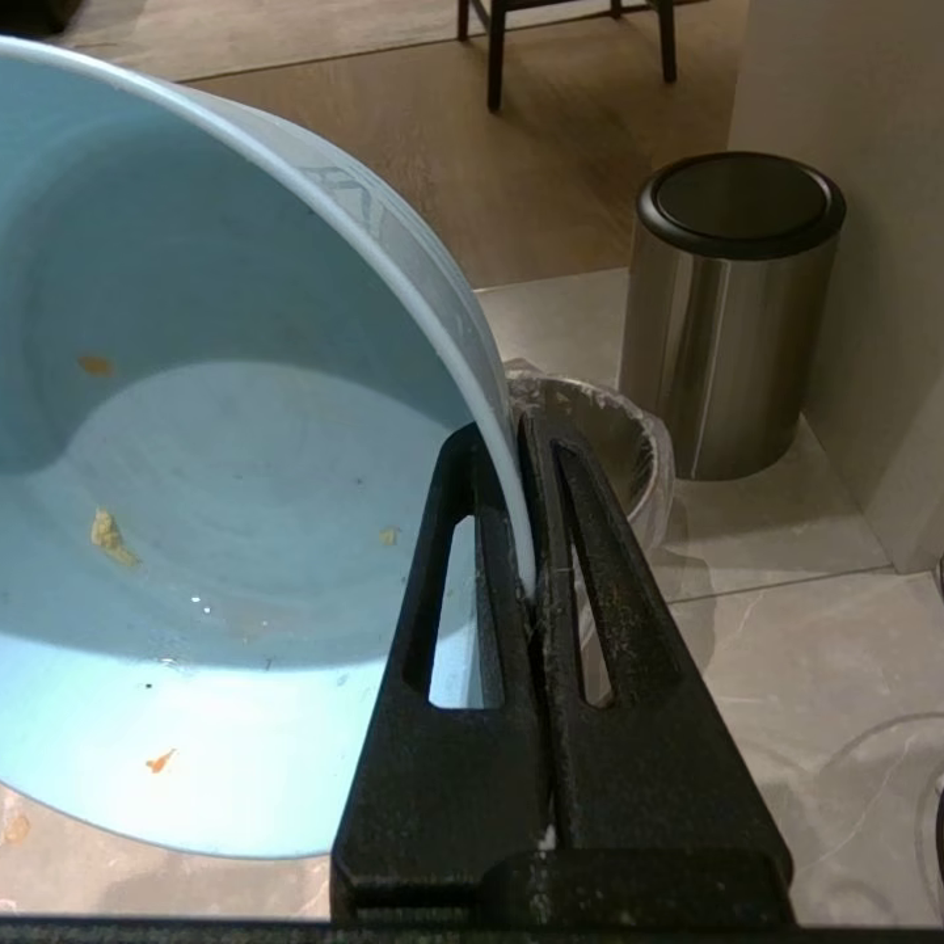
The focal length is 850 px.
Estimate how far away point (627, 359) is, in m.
1.001
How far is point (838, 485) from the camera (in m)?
0.978
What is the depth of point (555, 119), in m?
1.717
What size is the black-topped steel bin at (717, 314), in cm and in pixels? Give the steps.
Real size ≈ 36.3 cm
Endpoints: (681, 477), (753, 153)
Size in pixels = √((753 − 681)² + (477 − 153)²) = 332 px
